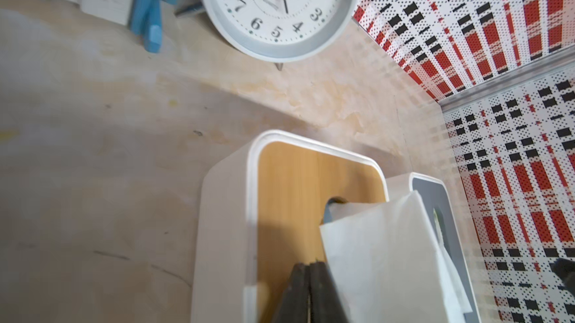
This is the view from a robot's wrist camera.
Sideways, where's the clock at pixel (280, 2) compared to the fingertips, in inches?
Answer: Left by 0.7 inches
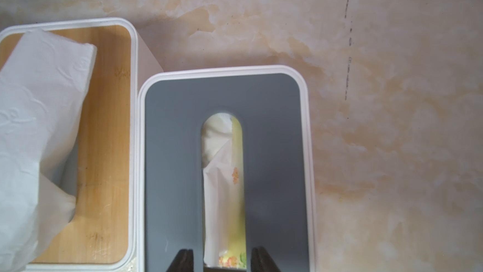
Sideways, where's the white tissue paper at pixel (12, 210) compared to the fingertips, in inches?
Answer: Left by 4.1 inches
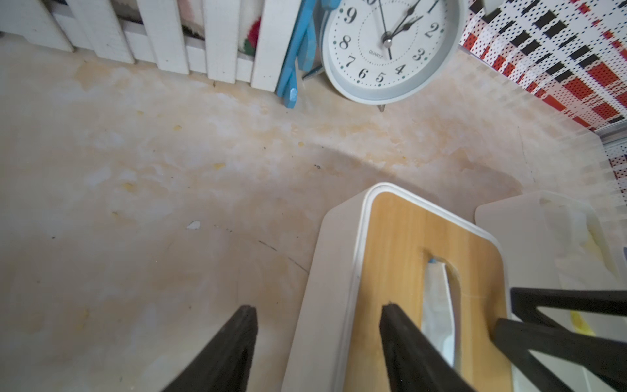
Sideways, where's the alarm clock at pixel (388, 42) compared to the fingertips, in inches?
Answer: Right by 2.1 inches
